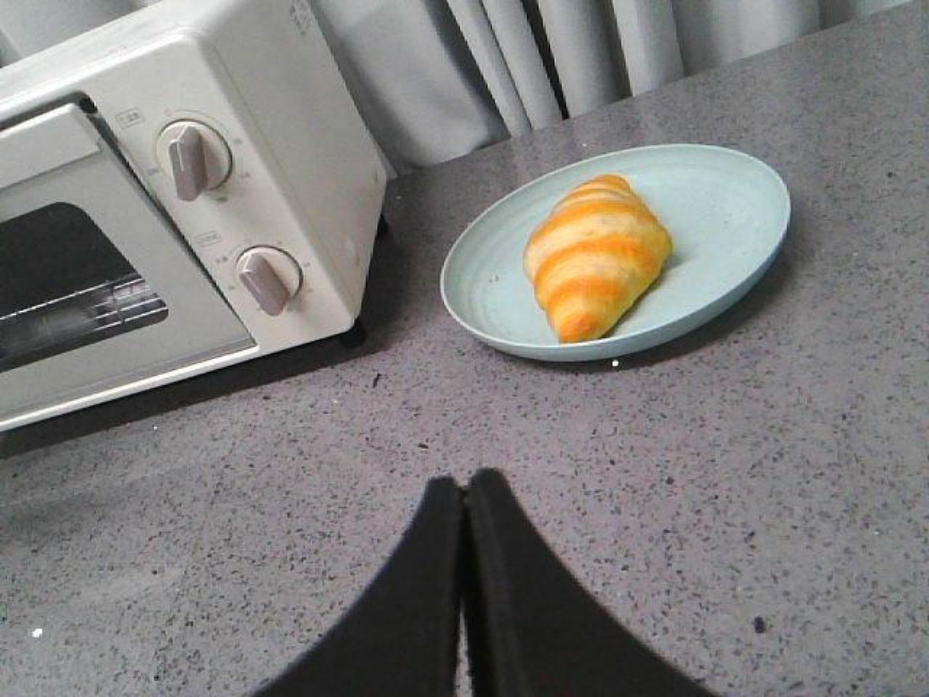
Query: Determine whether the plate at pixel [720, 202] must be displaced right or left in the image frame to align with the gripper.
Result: Left
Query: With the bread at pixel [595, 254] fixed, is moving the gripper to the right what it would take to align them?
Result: Yes
